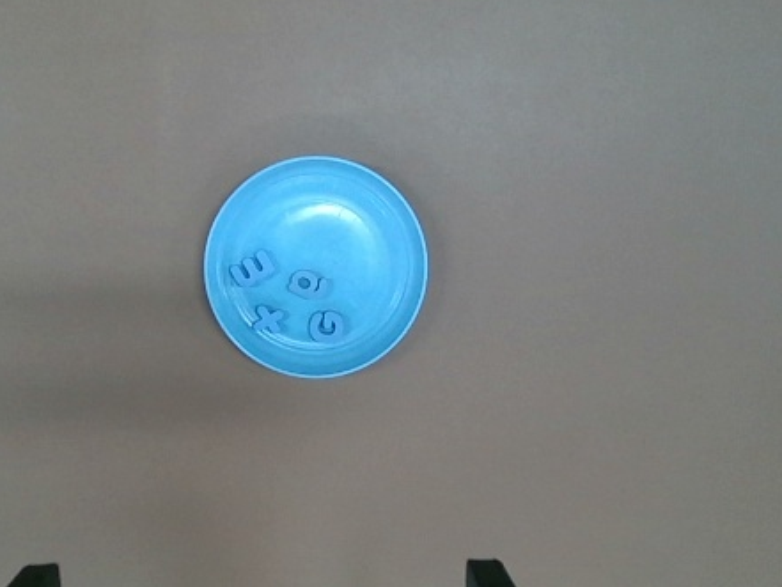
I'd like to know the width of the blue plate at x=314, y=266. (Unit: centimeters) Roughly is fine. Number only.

20

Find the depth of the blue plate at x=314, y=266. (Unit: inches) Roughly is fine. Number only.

25

